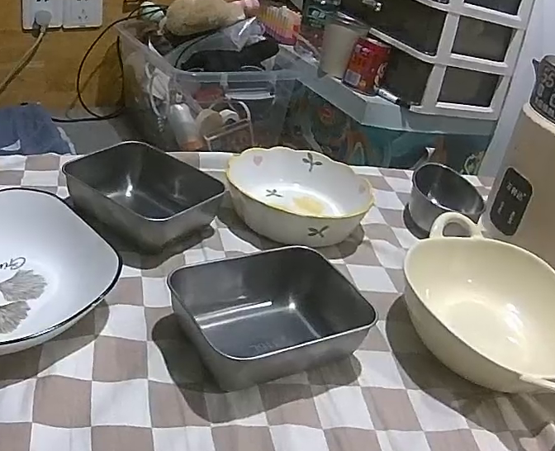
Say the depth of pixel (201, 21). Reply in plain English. Approximately 44.1 inches.
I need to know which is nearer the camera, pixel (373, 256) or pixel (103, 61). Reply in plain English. Pixel (373, 256) is closest.
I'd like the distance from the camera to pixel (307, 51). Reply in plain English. Its depth is about 44.5 inches.
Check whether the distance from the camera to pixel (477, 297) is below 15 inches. no
